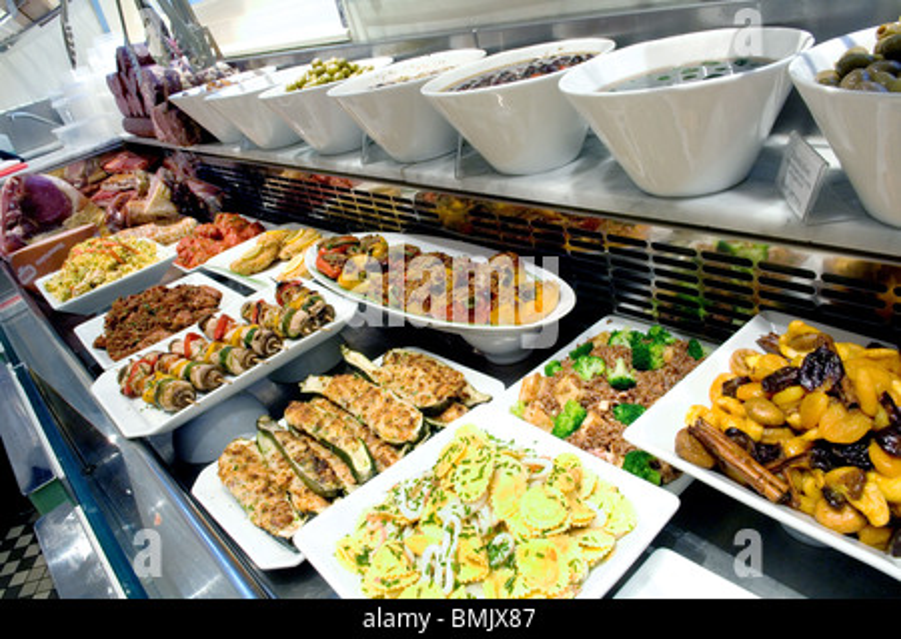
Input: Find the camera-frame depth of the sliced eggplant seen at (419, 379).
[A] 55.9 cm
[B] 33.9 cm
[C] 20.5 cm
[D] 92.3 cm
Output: D
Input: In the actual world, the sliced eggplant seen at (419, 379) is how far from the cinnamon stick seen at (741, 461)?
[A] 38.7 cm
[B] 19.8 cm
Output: A
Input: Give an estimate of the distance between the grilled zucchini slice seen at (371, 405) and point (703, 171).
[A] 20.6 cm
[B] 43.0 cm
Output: B
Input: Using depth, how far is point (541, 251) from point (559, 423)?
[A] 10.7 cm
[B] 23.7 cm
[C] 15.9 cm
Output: B
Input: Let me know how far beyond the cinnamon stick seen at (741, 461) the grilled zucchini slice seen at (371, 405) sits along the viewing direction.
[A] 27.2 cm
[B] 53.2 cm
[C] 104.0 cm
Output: A
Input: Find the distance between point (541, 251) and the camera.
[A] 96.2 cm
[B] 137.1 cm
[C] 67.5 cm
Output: A
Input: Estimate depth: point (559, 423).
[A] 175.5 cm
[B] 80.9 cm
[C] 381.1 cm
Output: B
